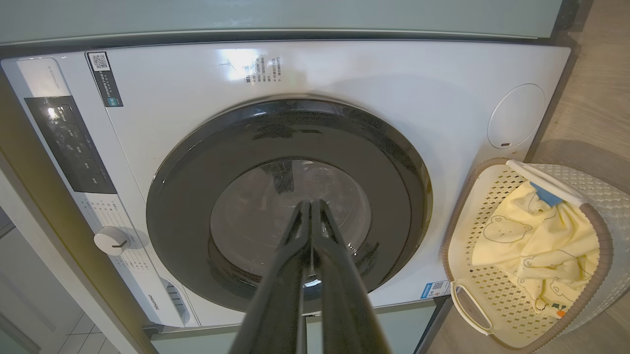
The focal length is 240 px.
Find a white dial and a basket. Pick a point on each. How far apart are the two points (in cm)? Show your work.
White dial: pixel (110, 239), depth: about 38.2 cm
Basket: pixel (523, 330), depth: about 37.1 cm
Difference in the image plane: about 70.1 cm
Depth difference = 38.2 - 37.1 = 1.1 cm
Straight-line distance = sqrt(difference in the image plane^2 + depth difference^2) = sqrt(70.1^2 + 1.1^2) = 70.1 cm
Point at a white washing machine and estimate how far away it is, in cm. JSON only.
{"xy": [198, 134], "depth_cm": 29.0}
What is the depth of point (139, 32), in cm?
25.2
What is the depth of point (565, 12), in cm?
31.6
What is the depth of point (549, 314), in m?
0.376
